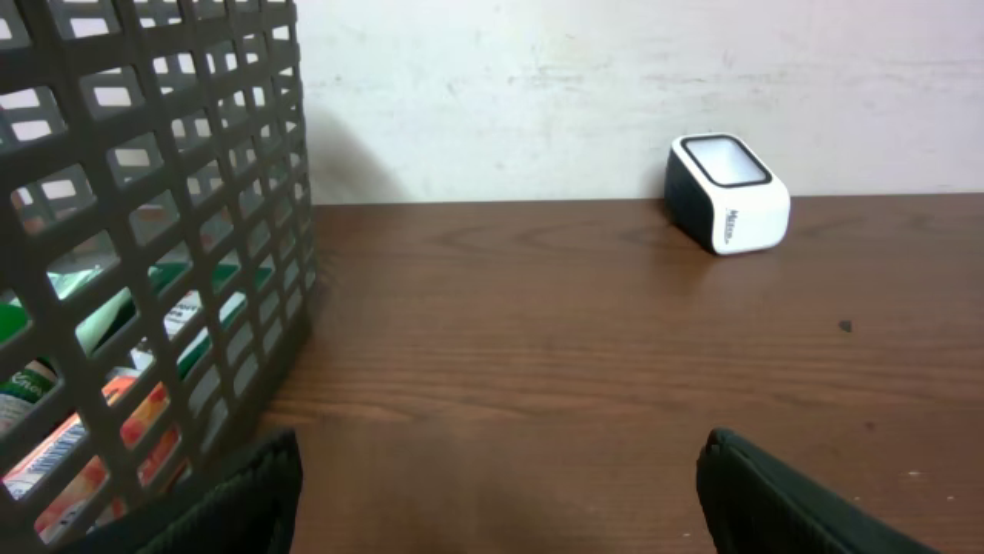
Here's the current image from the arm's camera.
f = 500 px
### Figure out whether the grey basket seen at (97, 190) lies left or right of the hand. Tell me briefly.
Easy: left.

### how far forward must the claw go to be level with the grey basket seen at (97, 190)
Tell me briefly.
Still 8.7 cm.

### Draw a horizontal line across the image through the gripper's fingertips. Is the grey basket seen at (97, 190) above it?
Yes.

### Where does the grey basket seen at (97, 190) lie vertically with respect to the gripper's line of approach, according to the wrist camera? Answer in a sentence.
I'd say 2.7 cm up.

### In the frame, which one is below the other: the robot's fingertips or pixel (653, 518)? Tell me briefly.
Pixel (653, 518) appears below the robot's fingertips in the frame.

